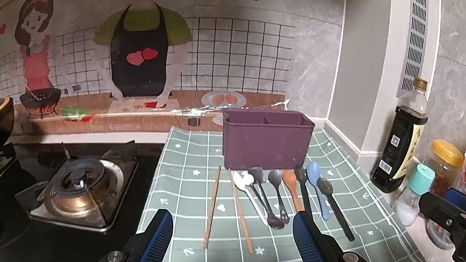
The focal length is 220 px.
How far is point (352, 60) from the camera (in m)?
0.47
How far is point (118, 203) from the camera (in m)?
0.34
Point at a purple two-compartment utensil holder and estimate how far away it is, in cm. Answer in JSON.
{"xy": [267, 138], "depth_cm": 43.3}
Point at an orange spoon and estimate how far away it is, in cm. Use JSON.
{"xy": [289, 179], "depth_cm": 43.5}
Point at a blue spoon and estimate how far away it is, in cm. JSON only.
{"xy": [313, 171], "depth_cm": 45.1}
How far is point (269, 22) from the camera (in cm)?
47.8
